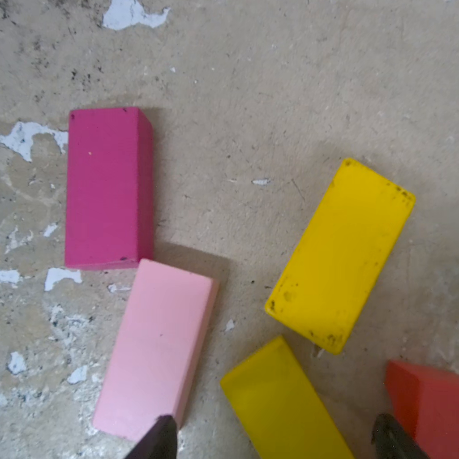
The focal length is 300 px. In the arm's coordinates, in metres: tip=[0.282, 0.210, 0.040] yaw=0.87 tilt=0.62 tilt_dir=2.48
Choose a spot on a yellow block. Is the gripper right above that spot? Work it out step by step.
Yellow block: at (292, 431)
Going straight down, the gripper lands at: (272, 415)
Error right in the image ≈ 0.007 m
Error up in the image ≈ -0.006 m
Image right, in the arm's axes = (cos(yaw), sin(yaw)) = (cos(0.87), sin(0.87)) = (0.645, 0.764)
Image up, in the arm's axes = (-sin(yaw), cos(yaw)) = (-0.764, 0.645)
Move = error right × image right + error up × image up = 0.007 × (0.645, 0.764) + (-0.006) × (-0.764, 0.645) = (0.009, 0.001) m
Target = tip + move = (0.282, 0.210) + (0.009, 0.001) = (0.291, 0.211) m
Length of the move = √(0.009² + 0.001²) = 0.009 m
Lined up (within 0.02 m)? 0.009 < 0.02, so yes
